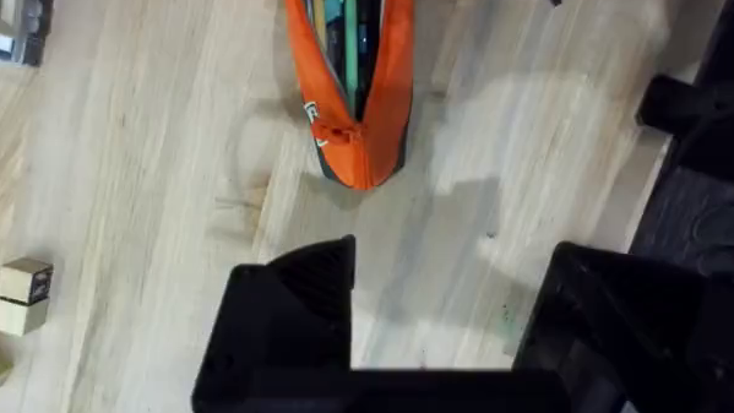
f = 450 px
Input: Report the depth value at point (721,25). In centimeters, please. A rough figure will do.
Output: 42cm or so.
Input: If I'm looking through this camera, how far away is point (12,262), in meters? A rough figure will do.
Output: Looks like 0.41m.
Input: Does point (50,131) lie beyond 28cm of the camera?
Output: Yep
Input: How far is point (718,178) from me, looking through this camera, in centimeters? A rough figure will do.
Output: The depth is 113cm.
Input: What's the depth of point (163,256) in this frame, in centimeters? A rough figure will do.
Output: Somewhere near 43cm.
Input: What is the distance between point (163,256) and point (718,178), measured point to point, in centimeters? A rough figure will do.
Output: About 128cm.
